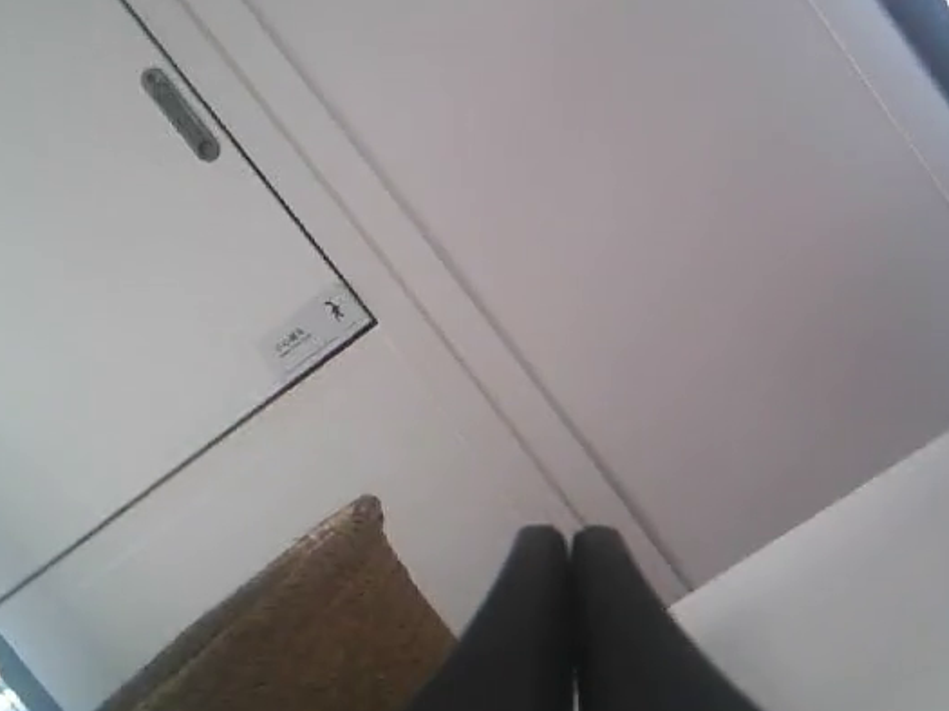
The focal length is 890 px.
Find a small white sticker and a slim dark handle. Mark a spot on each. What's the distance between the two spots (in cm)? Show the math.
Small white sticker: at (315, 331), depth ≈ 127.7 cm
Slim dark handle: at (181, 114), depth ≈ 124.2 cm
Difference across the image ≈ 34.6 cm
Depth difference = 127.7 - 124.2 = 3.5 cm
Straight-line distance = sqrt(difference across the image^2 + depth difference^2) = sqrt(34.6^2 + 3.5^2) = 34.8 cm
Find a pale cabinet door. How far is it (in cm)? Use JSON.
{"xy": [159, 319], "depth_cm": 130.0}
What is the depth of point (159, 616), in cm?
138.5
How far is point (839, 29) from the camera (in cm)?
113.6
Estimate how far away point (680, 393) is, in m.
1.235
